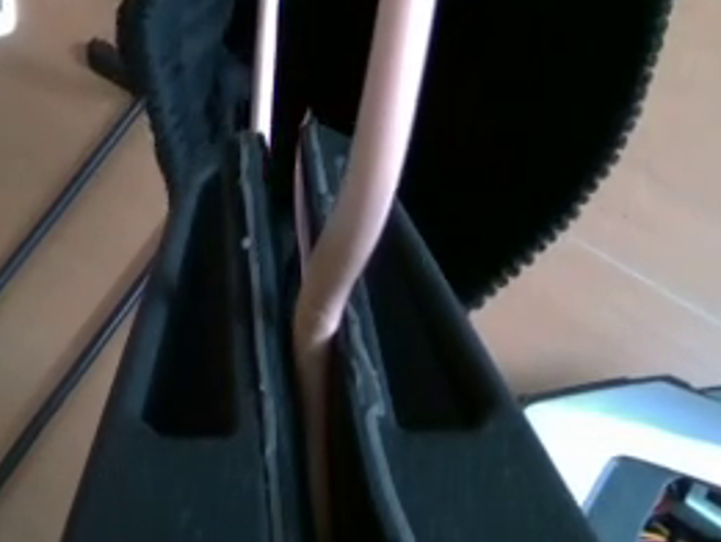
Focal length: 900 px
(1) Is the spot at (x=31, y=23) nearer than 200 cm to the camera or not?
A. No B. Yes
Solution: B
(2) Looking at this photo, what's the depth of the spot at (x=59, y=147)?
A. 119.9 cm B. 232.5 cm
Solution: A
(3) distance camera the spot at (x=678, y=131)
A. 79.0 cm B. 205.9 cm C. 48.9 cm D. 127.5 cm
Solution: D
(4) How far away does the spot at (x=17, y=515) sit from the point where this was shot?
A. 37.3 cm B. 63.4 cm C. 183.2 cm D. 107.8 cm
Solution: D
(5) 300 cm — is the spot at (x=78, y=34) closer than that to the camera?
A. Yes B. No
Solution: A
